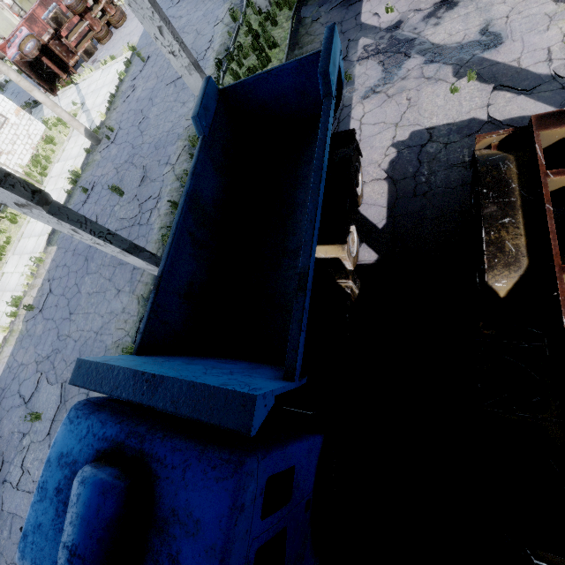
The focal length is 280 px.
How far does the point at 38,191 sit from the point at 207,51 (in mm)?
13021

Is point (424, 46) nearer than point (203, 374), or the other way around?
point (203, 374)

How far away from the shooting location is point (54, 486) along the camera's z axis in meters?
3.15

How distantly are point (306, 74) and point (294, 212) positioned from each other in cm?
266

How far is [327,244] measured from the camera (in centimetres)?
557

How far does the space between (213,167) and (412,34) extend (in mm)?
7588

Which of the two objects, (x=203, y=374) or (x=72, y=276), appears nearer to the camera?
(x=203, y=374)

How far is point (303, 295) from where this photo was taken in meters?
3.53

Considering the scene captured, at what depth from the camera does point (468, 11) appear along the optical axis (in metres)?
7.75

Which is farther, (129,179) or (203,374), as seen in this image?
(129,179)

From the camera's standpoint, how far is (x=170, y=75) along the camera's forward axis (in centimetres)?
1446

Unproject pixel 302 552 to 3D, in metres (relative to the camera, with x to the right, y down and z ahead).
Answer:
(0.23, 3.12, 3.27)

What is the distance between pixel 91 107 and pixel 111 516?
22.7 metres

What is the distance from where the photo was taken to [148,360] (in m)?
3.97

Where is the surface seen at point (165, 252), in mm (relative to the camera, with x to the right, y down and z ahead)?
(-2059, -521, 4973)

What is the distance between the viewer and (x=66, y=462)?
3.20 m

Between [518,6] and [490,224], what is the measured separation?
724 cm

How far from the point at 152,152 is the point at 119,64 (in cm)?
1137

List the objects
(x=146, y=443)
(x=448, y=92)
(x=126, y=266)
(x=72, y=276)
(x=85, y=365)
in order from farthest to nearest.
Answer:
(x=72, y=276) → (x=126, y=266) → (x=448, y=92) → (x=85, y=365) → (x=146, y=443)

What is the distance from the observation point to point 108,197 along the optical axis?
12805 mm

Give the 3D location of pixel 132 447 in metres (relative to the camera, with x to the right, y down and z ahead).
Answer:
(-1.55, 1.71, 2.93)

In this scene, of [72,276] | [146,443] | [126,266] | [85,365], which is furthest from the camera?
[72,276]

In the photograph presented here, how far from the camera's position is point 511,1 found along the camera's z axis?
727 cm
